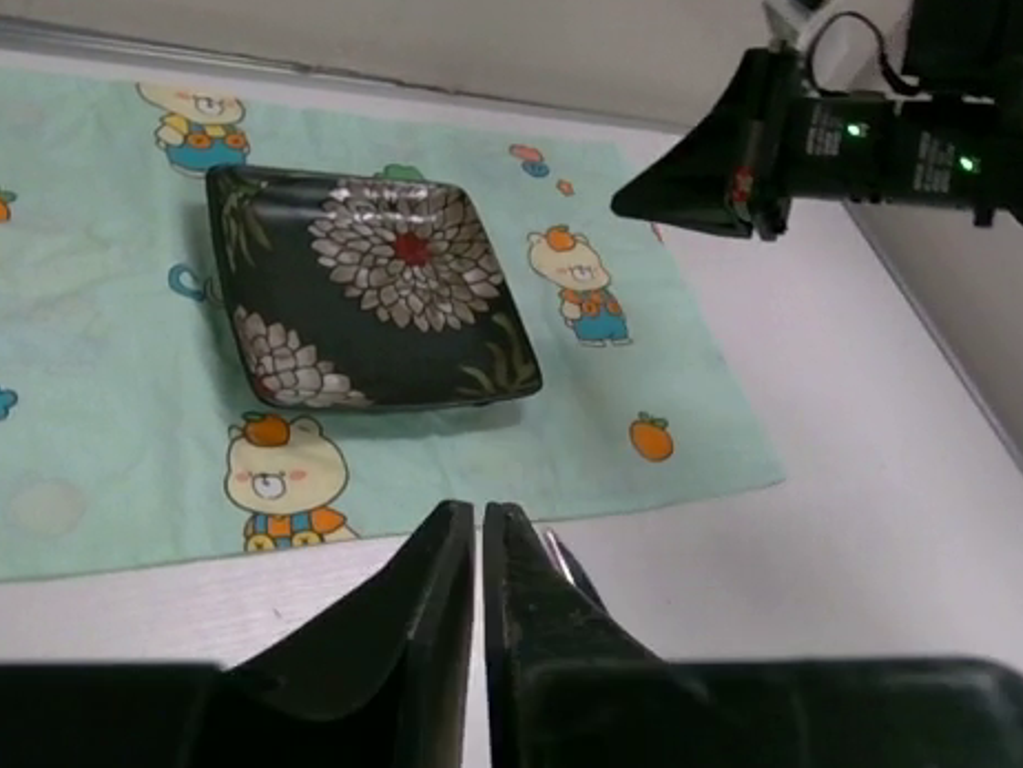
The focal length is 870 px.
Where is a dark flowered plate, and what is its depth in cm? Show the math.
Pixel: (366, 299)
Edge pixels: (222, 287), (505, 287)
Apparent size = 505 - 222 = 283 px
True size ≈ 19.2 cm
Depth = focal length × true size / apparent size = 870 × 19.2 / 283 = 59.0 cm
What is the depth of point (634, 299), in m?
0.688
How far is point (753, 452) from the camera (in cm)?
64.9
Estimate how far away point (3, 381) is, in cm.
44.3
